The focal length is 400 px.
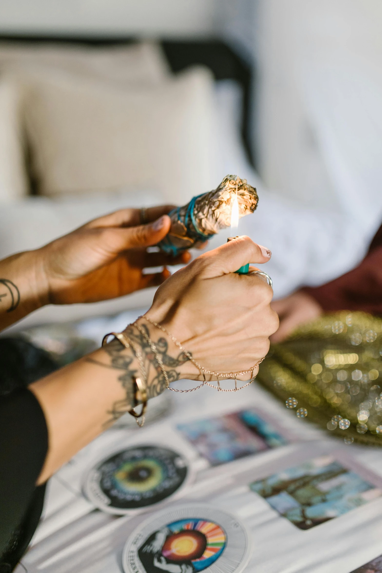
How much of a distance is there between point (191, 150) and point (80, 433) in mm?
1110

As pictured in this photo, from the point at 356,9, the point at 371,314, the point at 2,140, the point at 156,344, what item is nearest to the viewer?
the point at 156,344

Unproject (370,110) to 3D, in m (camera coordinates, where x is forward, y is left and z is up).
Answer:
(1.57, -0.70, 0.69)

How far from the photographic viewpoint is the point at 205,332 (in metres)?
0.46

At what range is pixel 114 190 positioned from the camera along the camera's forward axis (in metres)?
1.26

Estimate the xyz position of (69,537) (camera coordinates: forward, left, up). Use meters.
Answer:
(0.52, 0.16, -0.32)

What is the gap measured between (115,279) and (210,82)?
1225 millimetres

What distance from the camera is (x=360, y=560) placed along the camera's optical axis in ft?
1.52

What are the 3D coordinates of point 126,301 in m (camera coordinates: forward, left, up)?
(1.07, 0.17, -0.04)

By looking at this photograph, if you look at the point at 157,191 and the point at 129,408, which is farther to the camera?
the point at 157,191

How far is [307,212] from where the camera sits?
1583 mm

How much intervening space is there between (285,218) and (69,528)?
3.96ft

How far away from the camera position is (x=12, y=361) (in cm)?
78

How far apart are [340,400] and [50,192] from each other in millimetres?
1022

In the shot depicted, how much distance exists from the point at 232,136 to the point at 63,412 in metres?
1.97

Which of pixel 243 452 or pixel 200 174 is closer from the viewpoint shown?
pixel 243 452

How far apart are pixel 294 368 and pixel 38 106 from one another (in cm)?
110

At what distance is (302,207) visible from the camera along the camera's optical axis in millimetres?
1697

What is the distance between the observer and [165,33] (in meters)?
2.01

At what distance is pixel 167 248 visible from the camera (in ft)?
2.15

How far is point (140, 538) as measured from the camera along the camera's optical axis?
0.50m

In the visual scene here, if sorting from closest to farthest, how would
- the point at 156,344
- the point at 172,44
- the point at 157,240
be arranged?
the point at 156,344, the point at 157,240, the point at 172,44

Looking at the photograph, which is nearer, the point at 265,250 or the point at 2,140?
the point at 265,250
